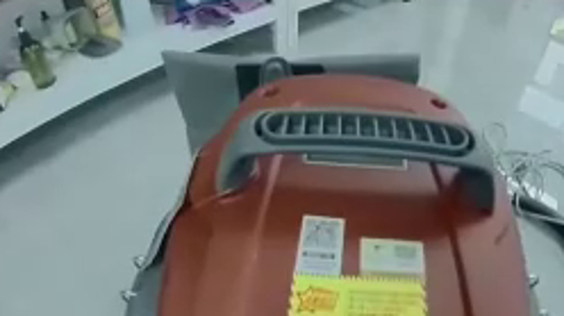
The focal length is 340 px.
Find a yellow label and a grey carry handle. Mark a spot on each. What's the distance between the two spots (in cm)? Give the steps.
Yellow label: pixel (355, 308), depth: about 14.5 cm
Grey carry handle: pixel (346, 132), depth: about 15.6 cm
Offset in the image plane: about 7.8 cm
Depth offset = 15.6 - 14.5 = 1.1 cm
Total distance = sqrt(offset in the image plane^2 + depth offset^2) = sqrt(7.8^2 + 1.1^2) = 7.9 cm
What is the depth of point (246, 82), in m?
0.321
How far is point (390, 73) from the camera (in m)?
0.328
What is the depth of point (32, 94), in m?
0.675
